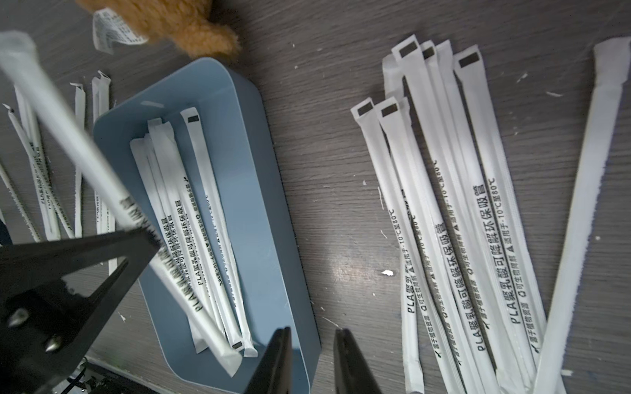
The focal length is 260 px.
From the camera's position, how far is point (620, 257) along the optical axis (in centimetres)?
13.8

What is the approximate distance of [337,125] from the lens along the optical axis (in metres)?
0.191

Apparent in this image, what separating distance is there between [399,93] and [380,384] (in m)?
0.228

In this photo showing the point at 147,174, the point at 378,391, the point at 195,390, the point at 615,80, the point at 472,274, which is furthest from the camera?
the point at 195,390

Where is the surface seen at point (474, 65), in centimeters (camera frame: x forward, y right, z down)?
(14.4, 9.2, -7.1)

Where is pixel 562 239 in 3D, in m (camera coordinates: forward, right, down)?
(0.147, 0.146, 0.023)

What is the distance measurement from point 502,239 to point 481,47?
109 millimetres

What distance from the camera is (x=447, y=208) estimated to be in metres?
0.168

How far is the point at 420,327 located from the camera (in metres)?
0.199

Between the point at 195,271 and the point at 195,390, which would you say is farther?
the point at 195,390

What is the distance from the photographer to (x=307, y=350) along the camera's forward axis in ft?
0.689

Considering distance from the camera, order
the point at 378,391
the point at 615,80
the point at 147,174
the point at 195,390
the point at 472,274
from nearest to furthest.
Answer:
the point at 378,391, the point at 615,80, the point at 472,274, the point at 147,174, the point at 195,390

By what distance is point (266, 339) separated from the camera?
0.885 feet

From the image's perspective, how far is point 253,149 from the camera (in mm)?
181

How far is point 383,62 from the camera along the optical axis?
166 millimetres

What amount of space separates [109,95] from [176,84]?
0.169 meters

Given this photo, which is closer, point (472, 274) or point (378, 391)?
point (378, 391)

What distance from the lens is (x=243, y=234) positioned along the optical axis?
253mm

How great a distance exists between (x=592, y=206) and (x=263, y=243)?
23.1 centimetres

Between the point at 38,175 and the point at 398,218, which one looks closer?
the point at 398,218

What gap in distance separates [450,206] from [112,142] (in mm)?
306

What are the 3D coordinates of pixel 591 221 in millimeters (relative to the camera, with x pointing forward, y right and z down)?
(140, 155, 13)

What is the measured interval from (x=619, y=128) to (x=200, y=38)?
248 millimetres
